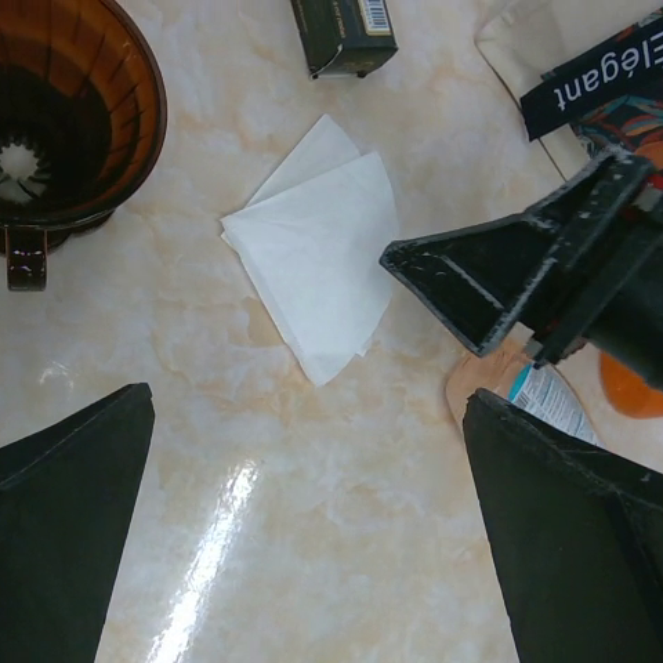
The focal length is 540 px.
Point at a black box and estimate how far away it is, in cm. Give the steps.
Location: (347, 37)
Edges: (301, 39), (394, 36)
Size in pixels = √((394 - 301)² + (39 - 36)²) = 93 px
Actual size ≈ 5.8 cm
Distance = focal length × actual size / size in pixels = 540 × 5.8 / 93 = 33.7 cm
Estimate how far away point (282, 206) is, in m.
0.327
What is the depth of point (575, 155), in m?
0.454
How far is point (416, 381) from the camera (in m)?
0.372
